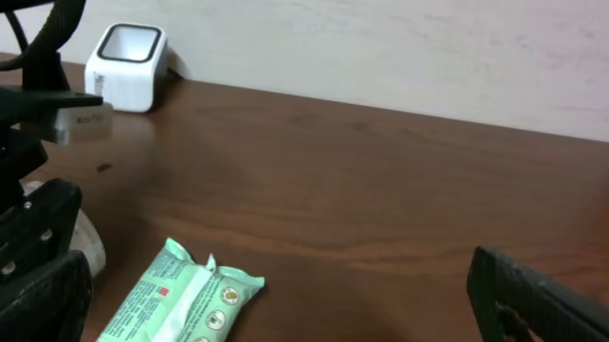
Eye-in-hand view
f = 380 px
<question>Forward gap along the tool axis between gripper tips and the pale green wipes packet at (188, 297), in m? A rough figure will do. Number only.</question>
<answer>0.10</answer>
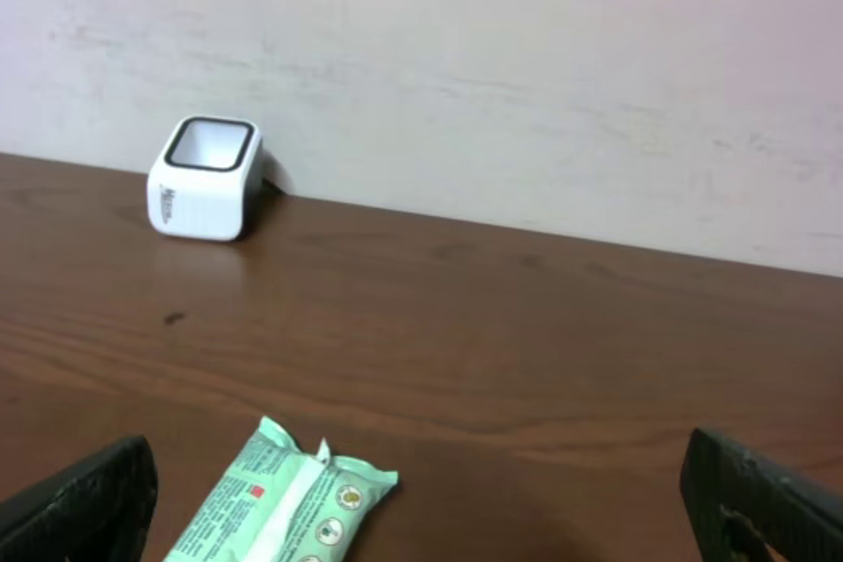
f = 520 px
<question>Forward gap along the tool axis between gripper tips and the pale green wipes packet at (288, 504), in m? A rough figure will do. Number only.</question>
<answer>0.10</answer>
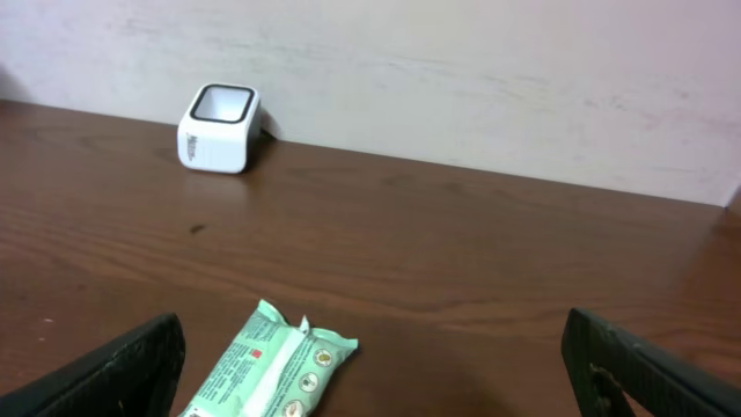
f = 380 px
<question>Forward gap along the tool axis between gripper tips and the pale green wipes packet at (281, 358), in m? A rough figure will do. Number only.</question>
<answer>0.10</answer>
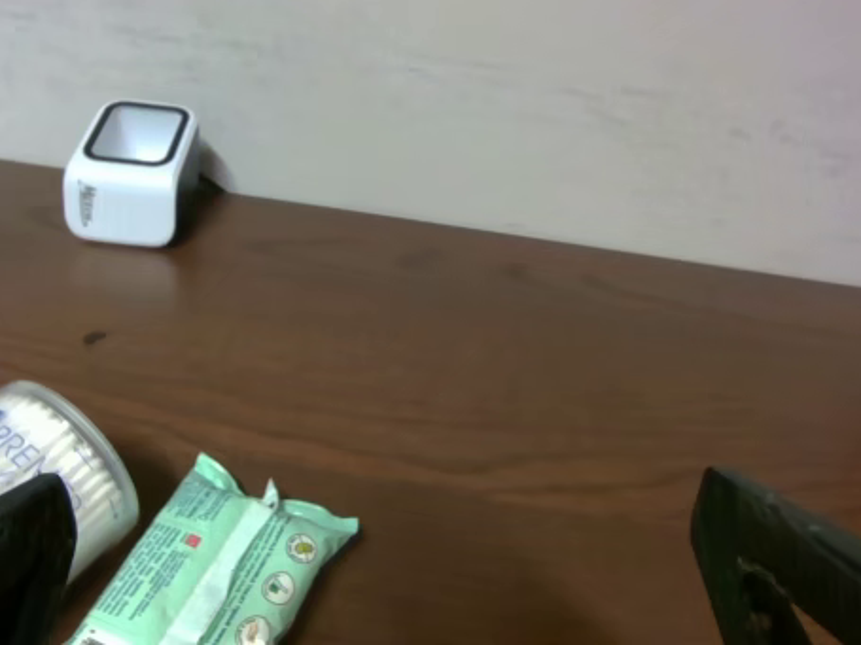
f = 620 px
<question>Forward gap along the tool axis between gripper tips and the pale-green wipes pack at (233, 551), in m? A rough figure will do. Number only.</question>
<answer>0.11</answer>
